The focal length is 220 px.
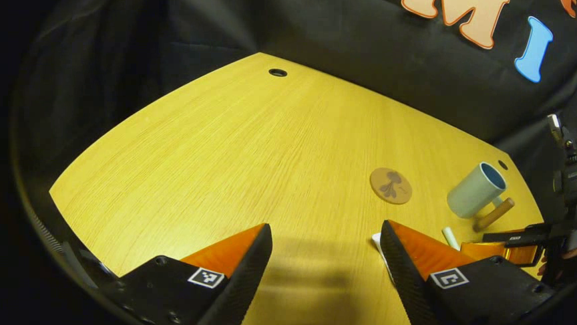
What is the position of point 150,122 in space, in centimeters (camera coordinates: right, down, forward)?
(-25.2, -7.1, 32.1)

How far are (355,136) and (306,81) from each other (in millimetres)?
260

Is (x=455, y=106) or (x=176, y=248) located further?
(x=455, y=106)

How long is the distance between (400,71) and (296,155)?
475 mm

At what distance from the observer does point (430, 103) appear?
22.24 inches

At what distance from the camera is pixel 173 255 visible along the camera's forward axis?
192 mm

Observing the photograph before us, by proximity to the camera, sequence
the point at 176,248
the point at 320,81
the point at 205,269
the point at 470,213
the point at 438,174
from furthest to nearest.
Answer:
the point at 320,81 > the point at 438,174 > the point at 470,213 > the point at 176,248 > the point at 205,269

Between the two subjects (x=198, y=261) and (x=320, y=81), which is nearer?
(x=198, y=261)

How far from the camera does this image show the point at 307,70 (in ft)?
2.052

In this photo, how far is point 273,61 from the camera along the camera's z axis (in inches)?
24.50

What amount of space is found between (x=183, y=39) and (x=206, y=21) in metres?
0.116

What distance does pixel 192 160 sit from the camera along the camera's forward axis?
29.2 cm

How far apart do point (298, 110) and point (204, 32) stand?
0.481 meters

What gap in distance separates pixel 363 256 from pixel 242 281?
0.651ft

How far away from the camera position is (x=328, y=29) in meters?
0.511

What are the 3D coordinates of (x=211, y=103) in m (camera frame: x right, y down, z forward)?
(-0.159, -0.126, 0.396)

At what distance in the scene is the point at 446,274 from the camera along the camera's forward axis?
61 millimetres

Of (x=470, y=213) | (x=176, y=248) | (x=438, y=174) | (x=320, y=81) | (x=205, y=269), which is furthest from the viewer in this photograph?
(x=320, y=81)

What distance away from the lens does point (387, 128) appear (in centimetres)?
47.1

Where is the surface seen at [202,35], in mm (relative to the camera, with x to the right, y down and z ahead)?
(-316, -455, 555)

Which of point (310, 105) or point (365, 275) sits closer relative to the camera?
point (365, 275)

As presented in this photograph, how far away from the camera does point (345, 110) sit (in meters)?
0.489

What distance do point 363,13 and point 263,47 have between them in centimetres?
35.1
